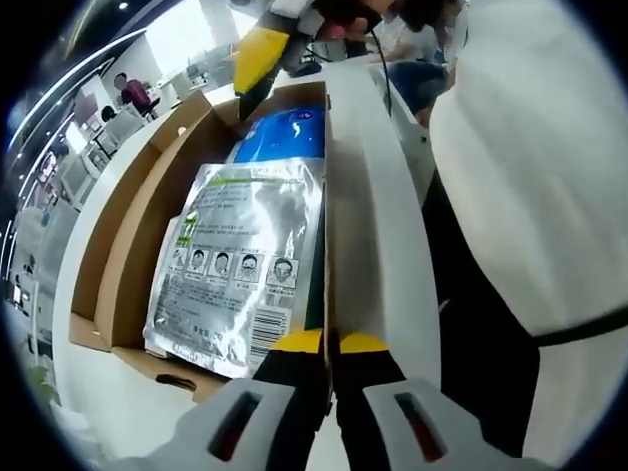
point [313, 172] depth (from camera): 6 inches
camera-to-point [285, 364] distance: 3 inches
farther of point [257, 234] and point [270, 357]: point [257, 234]
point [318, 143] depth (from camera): 7 inches
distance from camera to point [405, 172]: 9 inches
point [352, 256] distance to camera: 8 inches
